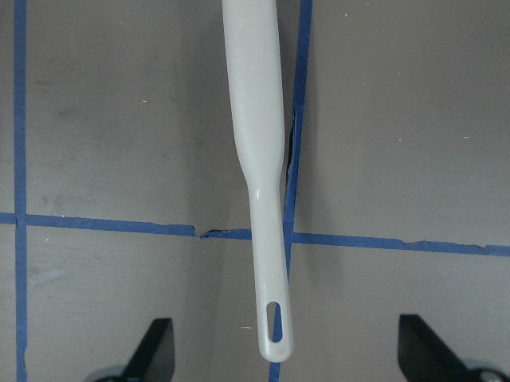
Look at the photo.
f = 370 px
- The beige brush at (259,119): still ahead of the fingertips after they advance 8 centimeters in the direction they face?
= yes
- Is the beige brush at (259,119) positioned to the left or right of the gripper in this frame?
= left
